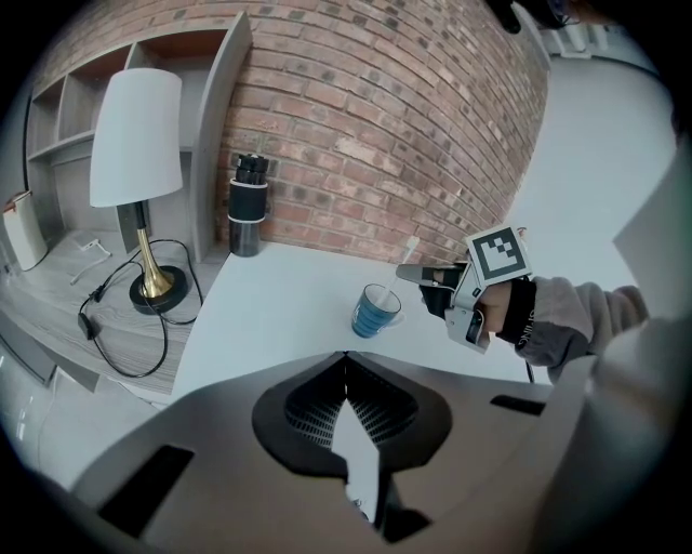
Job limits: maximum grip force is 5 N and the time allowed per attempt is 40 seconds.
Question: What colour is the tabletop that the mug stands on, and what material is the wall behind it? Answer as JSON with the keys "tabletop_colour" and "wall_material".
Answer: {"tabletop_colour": "white", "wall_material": "brick"}

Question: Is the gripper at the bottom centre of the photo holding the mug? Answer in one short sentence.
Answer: No, the mug is standing clear of that gripper.

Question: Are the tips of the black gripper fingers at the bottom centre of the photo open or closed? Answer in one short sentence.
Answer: The finger tips are closed together.

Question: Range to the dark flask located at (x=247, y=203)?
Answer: 0.315 m

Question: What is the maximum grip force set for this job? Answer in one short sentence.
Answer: The maximum grip force is 5 N.

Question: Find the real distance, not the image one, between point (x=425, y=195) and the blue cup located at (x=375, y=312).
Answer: 0.518 m

